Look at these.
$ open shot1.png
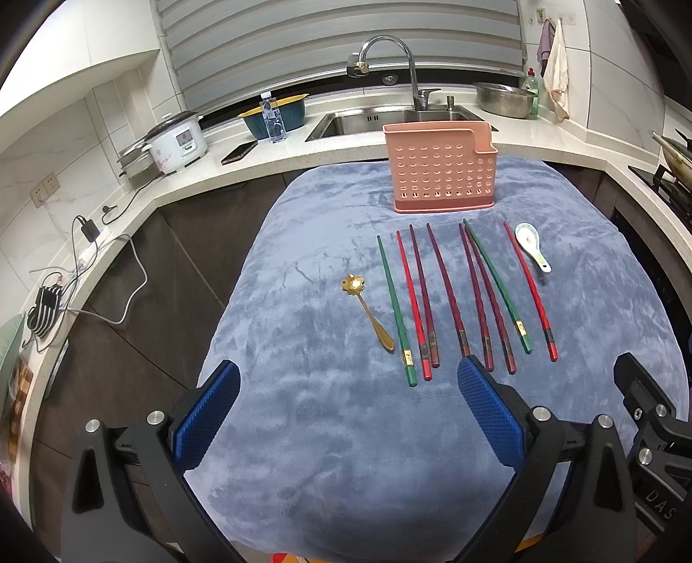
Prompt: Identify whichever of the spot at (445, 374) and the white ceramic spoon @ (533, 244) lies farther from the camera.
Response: white ceramic spoon @ (533, 244)

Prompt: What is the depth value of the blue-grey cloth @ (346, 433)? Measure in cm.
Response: 21.6

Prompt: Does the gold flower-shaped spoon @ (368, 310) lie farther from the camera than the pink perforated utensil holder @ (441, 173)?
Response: No.

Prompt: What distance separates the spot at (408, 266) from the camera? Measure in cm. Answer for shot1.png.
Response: 34.8

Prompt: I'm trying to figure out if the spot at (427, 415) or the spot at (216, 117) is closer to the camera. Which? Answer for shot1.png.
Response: spot at (427, 415)

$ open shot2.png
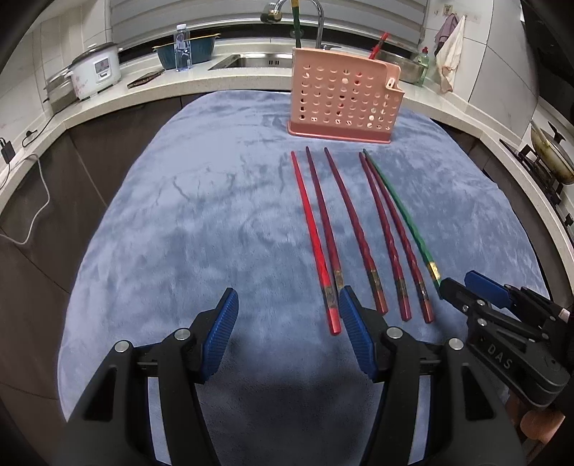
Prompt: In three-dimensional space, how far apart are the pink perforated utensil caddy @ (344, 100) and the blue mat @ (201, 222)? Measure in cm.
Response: 26.5

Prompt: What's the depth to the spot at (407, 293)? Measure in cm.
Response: 16.9

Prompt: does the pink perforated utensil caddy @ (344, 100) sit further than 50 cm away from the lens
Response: No.

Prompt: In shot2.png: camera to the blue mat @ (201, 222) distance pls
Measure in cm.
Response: 20.7

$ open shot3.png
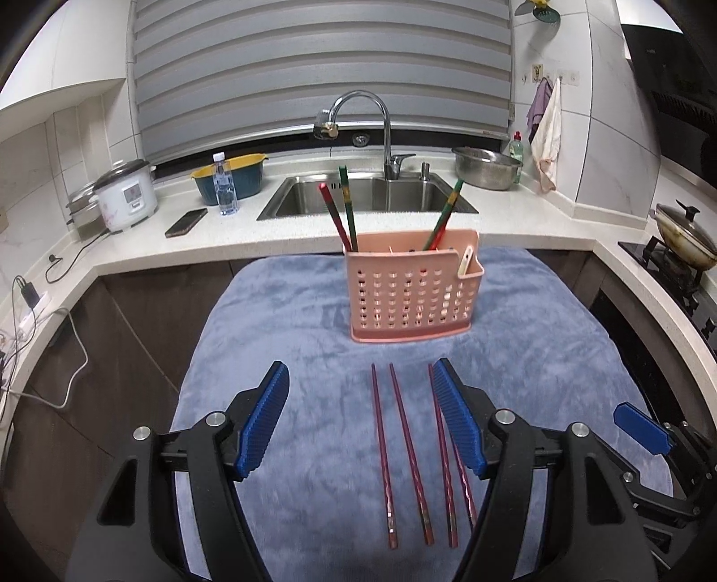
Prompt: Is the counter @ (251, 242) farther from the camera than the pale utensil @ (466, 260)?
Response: Yes.

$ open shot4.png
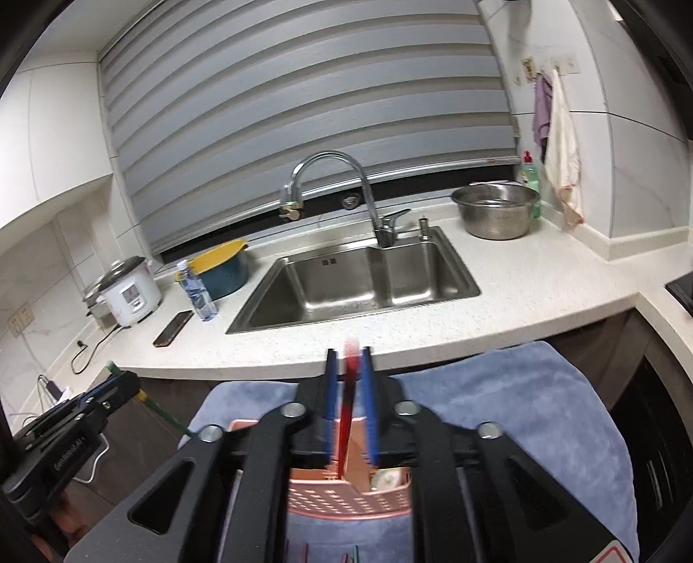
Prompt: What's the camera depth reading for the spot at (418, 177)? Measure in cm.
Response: 87.7

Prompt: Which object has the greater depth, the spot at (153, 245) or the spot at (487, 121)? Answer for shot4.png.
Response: spot at (153, 245)

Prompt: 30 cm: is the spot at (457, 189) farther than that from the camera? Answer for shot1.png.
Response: Yes.

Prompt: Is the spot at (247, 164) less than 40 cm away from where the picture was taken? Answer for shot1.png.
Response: No.

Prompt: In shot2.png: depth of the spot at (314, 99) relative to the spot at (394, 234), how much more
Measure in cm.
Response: 6.9

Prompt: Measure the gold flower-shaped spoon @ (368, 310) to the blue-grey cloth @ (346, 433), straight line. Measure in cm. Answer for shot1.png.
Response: 14.4

